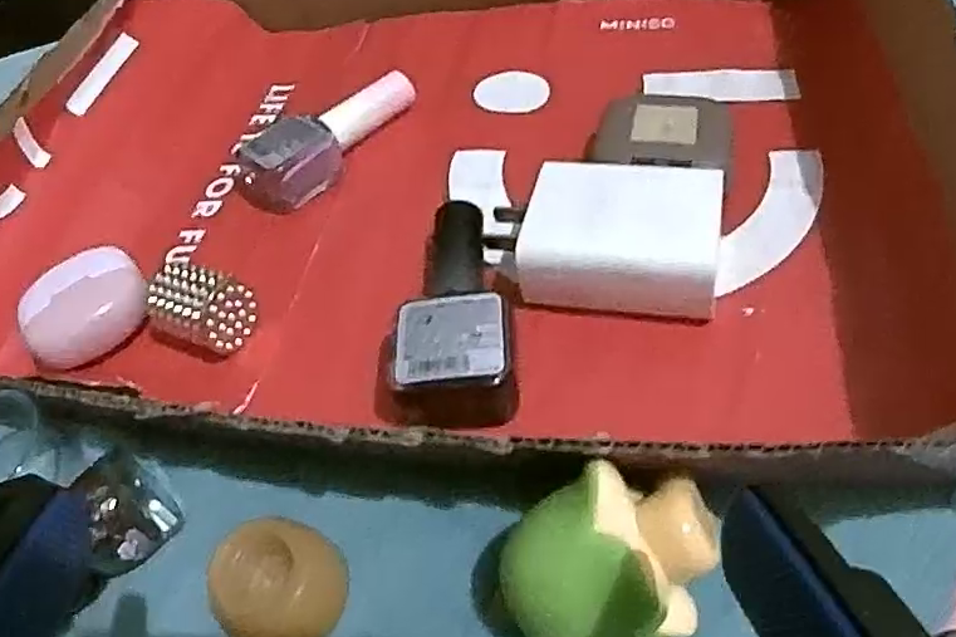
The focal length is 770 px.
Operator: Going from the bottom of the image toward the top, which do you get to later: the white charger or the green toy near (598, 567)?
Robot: the white charger
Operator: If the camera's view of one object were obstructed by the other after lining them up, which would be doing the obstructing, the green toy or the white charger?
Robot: the green toy
